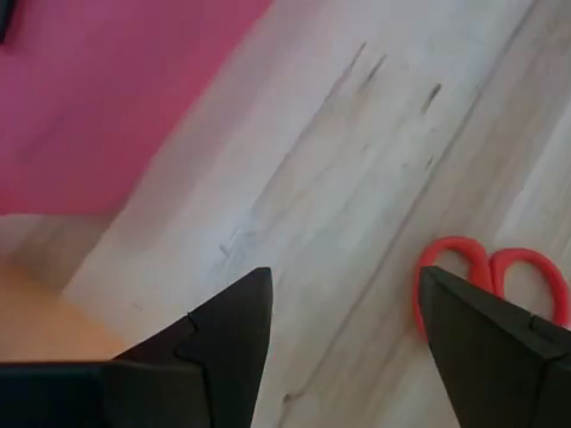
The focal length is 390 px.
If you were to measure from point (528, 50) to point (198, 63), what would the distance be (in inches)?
5.66

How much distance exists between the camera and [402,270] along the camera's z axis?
0.473 ft

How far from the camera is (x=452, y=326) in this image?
0.274 feet

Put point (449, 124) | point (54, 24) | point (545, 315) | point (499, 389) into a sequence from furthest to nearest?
1. point (54, 24)
2. point (449, 124)
3. point (545, 315)
4. point (499, 389)

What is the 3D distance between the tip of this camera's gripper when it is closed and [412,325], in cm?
4.7

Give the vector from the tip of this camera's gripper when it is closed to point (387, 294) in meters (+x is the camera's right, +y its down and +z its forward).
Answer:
(0.019, 0.010, 0.035)

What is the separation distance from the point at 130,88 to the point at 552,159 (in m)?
0.18

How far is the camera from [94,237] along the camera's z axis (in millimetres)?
157

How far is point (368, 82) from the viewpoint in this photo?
0.534ft

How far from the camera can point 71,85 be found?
0.17 m

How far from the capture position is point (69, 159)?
0.16 metres

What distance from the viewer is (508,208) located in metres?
0.15

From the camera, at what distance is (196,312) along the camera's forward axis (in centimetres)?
7.8

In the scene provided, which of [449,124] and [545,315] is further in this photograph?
[449,124]

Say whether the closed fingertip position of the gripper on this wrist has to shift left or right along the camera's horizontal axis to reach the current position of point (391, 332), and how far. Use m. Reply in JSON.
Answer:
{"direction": "right", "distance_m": 0.020}

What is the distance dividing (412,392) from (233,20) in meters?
0.17

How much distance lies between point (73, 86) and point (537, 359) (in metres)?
0.19

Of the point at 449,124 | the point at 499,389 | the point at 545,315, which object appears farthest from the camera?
the point at 449,124

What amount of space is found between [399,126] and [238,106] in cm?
6.8

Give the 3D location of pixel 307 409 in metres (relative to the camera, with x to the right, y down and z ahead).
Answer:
(0.008, 0.070, 0.137)

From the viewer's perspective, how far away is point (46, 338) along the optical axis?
0.14m

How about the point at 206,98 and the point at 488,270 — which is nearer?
the point at 488,270

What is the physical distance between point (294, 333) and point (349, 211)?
0.05 meters

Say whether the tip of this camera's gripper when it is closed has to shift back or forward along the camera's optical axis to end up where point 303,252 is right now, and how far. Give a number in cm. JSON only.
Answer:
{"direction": "forward", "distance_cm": 4.1}

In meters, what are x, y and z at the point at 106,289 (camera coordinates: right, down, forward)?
(-0.068, 0.029, 0.153)

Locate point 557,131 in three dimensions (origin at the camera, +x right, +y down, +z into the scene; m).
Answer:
(0.113, -0.034, 0.150)

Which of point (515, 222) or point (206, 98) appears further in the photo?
point (206, 98)
